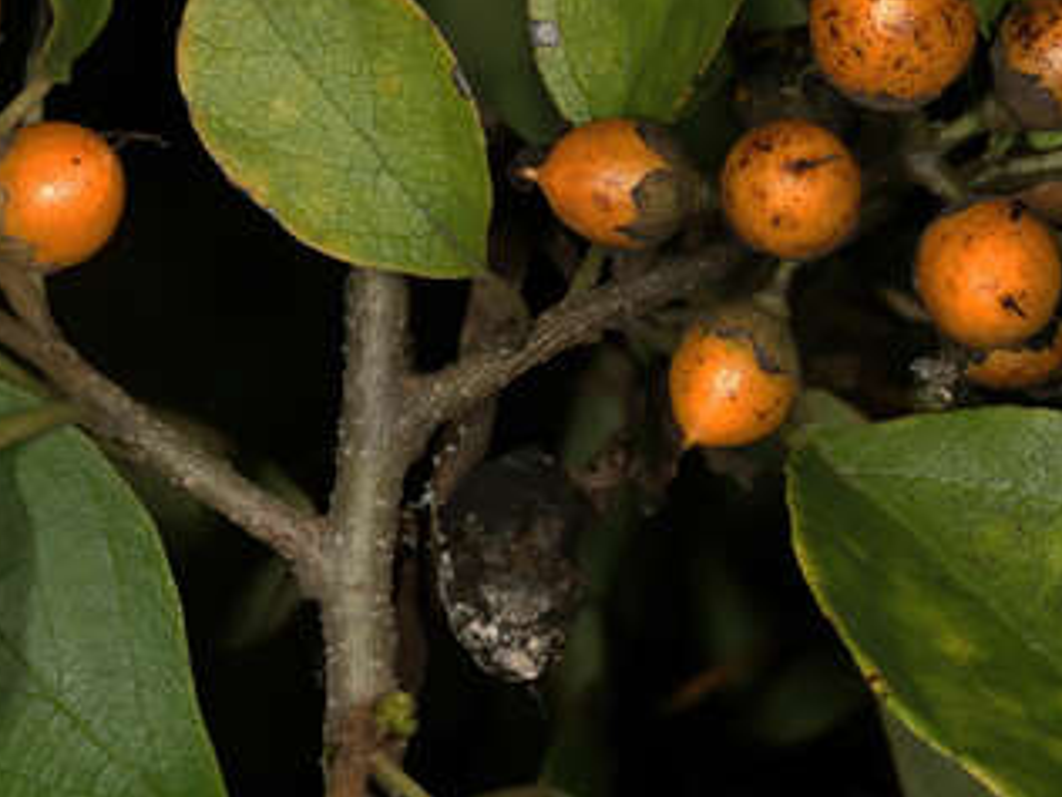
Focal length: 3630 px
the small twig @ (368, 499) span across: 0.4 cm
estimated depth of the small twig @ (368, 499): 23.4 cm
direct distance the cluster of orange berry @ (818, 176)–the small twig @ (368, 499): 3.7 cm
